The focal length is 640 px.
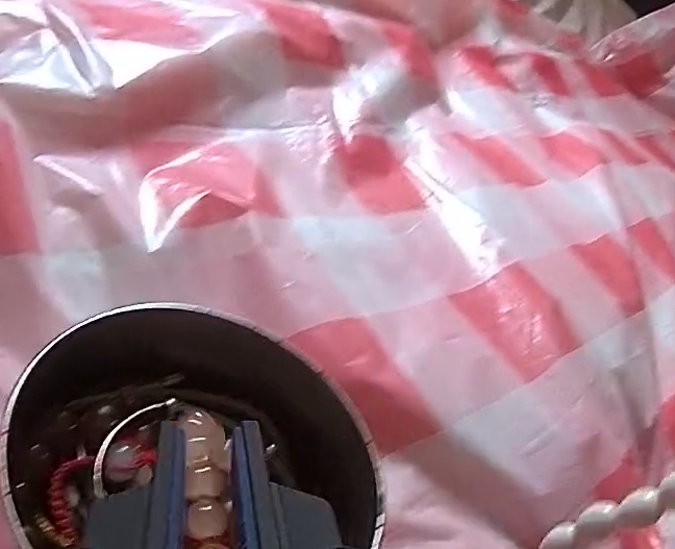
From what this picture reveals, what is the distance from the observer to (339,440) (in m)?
0.18

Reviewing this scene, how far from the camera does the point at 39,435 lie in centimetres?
14.3

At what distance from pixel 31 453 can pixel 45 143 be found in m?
0.14

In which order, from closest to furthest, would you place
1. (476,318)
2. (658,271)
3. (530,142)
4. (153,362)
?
(153,362)
(476,318)
(658,271)
(530,142)

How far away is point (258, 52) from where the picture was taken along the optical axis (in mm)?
341

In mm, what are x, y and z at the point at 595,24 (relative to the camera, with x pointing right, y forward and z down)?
(373, 801, -338)

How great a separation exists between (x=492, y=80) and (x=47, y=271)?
44.4cm

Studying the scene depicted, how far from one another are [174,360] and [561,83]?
576mm

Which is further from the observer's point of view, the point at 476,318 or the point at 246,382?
the point at 476,318

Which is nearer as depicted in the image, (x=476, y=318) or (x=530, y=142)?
(x=476, y=318)

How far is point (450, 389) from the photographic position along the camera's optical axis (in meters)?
0.25

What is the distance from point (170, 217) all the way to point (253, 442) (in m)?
0.15

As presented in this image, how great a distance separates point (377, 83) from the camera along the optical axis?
15.97 inches

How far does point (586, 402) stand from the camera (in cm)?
27.5

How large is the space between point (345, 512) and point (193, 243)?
0.392 ft

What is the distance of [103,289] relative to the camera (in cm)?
21.0

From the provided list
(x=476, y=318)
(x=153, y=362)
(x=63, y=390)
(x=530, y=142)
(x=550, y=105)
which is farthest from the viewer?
(x=550, y=105)

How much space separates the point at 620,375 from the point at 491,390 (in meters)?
0.10

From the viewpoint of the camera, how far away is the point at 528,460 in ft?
0.79

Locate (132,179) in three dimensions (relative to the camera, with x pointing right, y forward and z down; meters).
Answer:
(-0.080, 0.245, -0.038)

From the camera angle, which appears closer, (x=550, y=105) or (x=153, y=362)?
(x=153, y=362)

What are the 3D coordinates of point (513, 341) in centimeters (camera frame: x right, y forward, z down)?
(8.1, 28.6, 2.9)

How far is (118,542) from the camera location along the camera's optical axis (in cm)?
8.3
